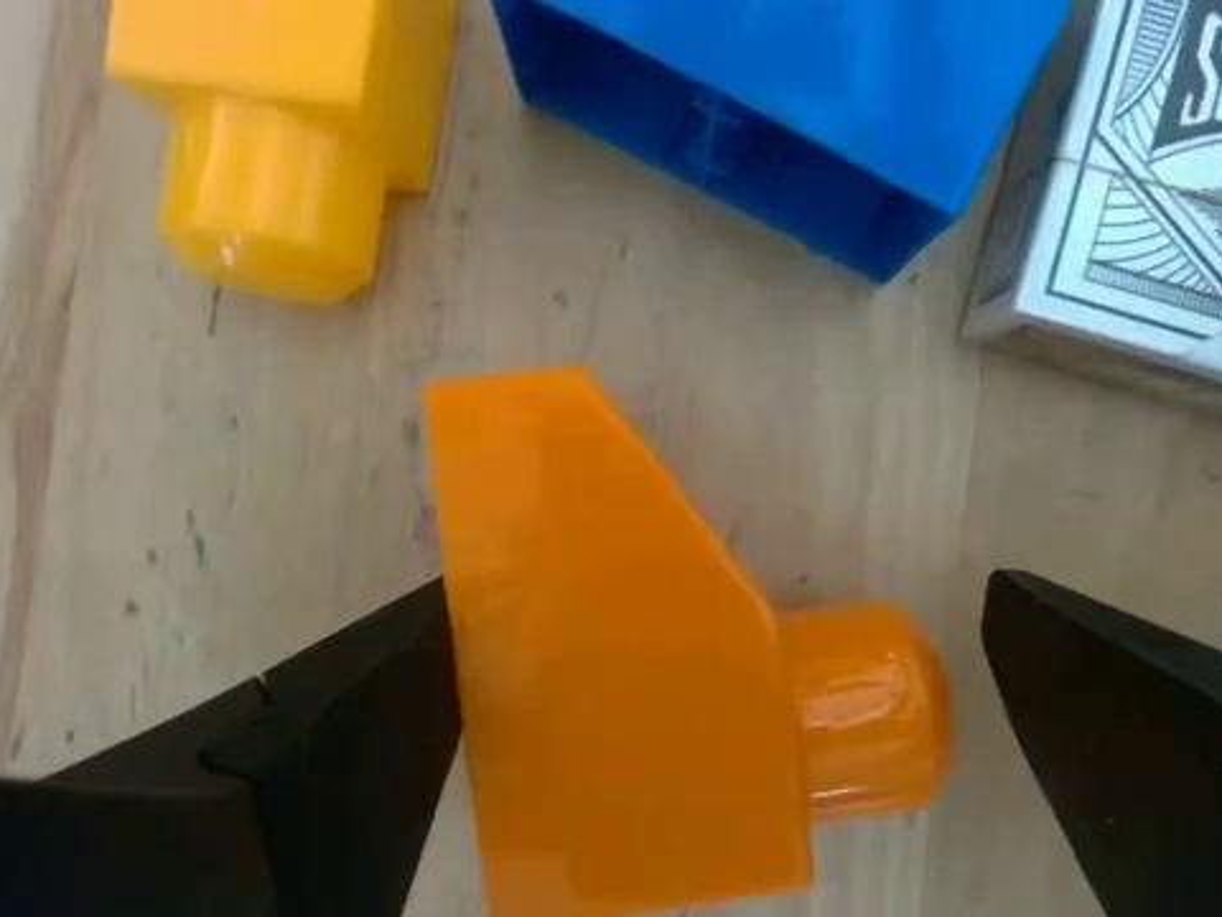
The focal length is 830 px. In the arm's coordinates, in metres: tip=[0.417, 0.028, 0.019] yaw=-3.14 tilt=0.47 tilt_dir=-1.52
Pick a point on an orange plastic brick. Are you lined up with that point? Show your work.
Orange plastic brick: at (681, 717)
Going straight down, the gripper lands at: (727, 604)
Error right in the image ≈ -0.006 m
Error up in the image ≈ -0.012 m
Image right, in the arm's axes = (cos(yaw), sin(yaw)) = (cos(-3.14), sin(-3.14)) = (-1.000, -0.002)
Image up, in the arm's axes = (-sin(yaw), cos(yaw)) = (0.002, -1.000)
Move = error right × image right + error up × image up = -0.006 × (-1.000, -0.002) + (-0.012) × (0.002, -1.000) = (0.006, 0.012) m
Target = tip + move = (0.417, 0.028) + (0.006, 0.012) = (0.423, 0.040) m
Length of the move = √(0.006² + 0.012²) = 0.013 m
Lined up (within 0.02 m)? 0.013 < 0.02, so yes
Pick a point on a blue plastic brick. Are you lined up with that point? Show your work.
Blue plastic brick: at (823, 105)
Going straight down, the gripper lands at: (727, 604)
Error right in the image ≈ 0.010 m
Error up in the image ≈ 0.057 m
Image right, in the arm's axes = (cos(yaw), sin(yaw)) = (cos(-3.14), sin(-3.14)) = (-1.000, -0.002)
Image up, in the arm's axes = (-sin(yaw), cos(yaw)) = (0.002, -1.000)
Move = error right × image right + error up × image up = 0.010 × (-1.000, -0.002) + 0.057 × (0.002, -1.000) = (-0.010, -0.057) m
Target = tip + move = (0.417, 0.028) + (-0.010, -0.057) = (0.407, -0.029) m
Length of the move = √((-0.010)² + (-0.057)²) = 0.058 m
Lined up (within 0.02 m)? 0.058 ≥ 0.02, so no
